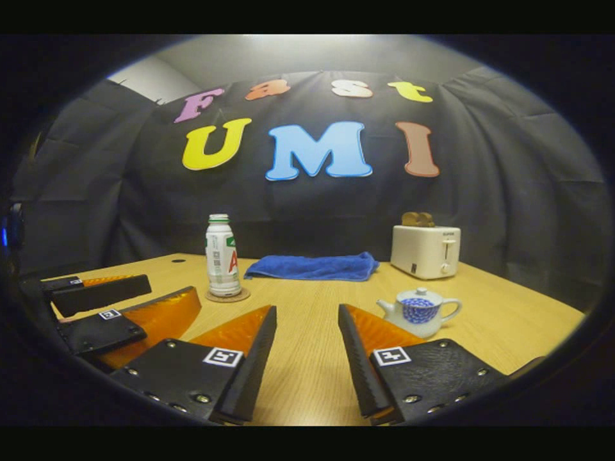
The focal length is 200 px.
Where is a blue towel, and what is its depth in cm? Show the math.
Position in the image: (332, 267)
Edges: (250, 266), (378, 266)
Size in the image = 378 - 250 = 128 px
Physical size ≈ 37.1 cm
Depth = focal length * physical size / size in the image = 200 * 37.1 / 128 = 58.0 cm
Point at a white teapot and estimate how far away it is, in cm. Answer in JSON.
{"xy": [414, 311], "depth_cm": 19.0}
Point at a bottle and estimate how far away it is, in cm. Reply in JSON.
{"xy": [221, 247], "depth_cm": 36.4}
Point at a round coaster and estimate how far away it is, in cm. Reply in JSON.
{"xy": [244, 293], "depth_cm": 40.1}
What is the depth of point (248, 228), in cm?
74.3
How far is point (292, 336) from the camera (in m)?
0.242
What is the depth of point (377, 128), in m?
0.635
